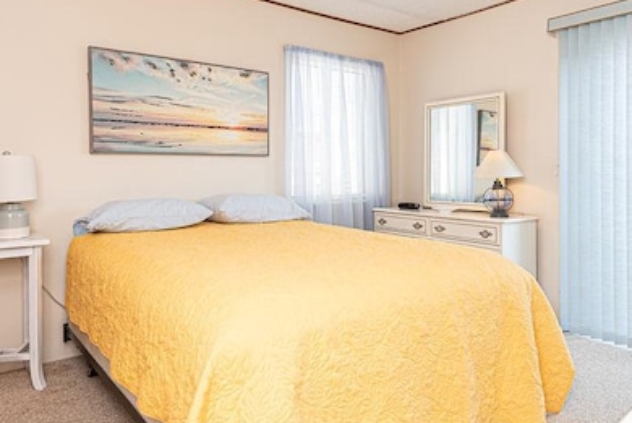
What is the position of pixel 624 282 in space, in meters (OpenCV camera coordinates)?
(2.00, 0.45, 3.11)

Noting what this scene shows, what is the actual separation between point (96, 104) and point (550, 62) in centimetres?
316

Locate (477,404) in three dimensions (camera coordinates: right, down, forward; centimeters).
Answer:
(60, 71, 184)

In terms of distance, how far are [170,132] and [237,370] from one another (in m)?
2.37

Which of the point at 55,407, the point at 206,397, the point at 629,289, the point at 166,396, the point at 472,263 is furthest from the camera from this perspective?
the point at 629,289

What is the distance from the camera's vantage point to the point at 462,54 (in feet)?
13.3

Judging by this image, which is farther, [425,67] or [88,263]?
[425,67]

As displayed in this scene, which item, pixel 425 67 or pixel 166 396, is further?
pixel 425 67

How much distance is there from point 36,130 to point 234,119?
4.23 ft

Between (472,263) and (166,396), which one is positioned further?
(472,263)

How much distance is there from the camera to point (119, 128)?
3.09m

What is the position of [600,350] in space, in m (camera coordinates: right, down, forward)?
(1.78, 0.86, 3.05)

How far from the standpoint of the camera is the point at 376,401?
1526 millimetres

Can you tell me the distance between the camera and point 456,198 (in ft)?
13.5

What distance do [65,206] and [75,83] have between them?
30.0 inches

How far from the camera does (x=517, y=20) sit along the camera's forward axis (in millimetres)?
3606

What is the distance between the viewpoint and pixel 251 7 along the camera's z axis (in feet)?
11.9

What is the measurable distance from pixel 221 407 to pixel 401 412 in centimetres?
61

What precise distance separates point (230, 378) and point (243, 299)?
0.80ft

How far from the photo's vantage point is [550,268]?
3.54m

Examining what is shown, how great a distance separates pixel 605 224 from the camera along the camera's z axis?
125 inches

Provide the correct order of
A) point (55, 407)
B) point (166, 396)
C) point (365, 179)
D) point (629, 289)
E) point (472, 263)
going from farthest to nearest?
point (365, 179) > point (629, 289) > point (55, 407) > point (472, 263) > point (166, 396)

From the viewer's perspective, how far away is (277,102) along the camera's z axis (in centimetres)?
382
